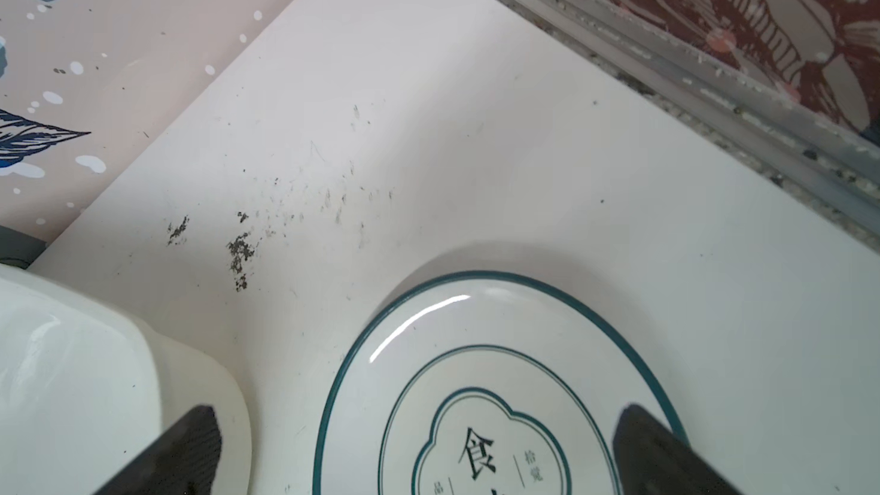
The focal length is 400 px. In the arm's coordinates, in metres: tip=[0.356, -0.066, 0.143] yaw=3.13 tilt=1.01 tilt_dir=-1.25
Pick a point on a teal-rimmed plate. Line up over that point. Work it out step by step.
Teal-rimmed plate: pixel (488, 381)
Going straight down, the gripper lands at: (535, 417)
Gap right in the image ≈ -0.022 m
Gap up in the image ≈ 0.016 m
Image right, in the arm's axes = (cos(yaw), sin(yaw)) = (cos(3.13), sin(3.13)) = (-1.000, 0.012)
Image up, in the arm's axes = (-sin(yaw), cos(yaw)) = (-0.012, -1.000)
Move = gap right * image right + gap up * image up = -0.022 * (-1.000, 0.012) + 0.016 * (-0.012, -1.000) = (0.022, -0.016) m
New position = tip + move = (0.356, -0.066) + (0.022, -0.016) = (0.378, -0.082) m
Length of the move = sqrt(0.022^2 + (-0.016)^2) = 0.027 m
Lined up already (within 0.02 m)? 0.027 >= 0.02, so no
